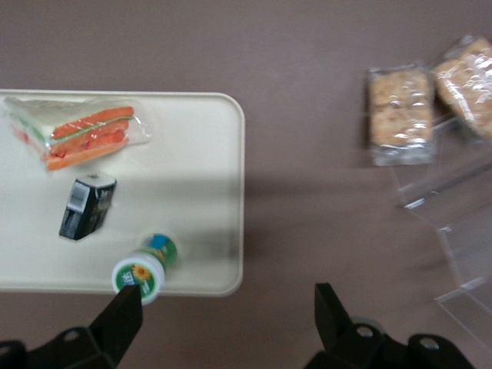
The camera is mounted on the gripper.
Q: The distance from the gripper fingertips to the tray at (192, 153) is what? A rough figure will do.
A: 250 mm
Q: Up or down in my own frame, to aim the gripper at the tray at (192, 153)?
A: up
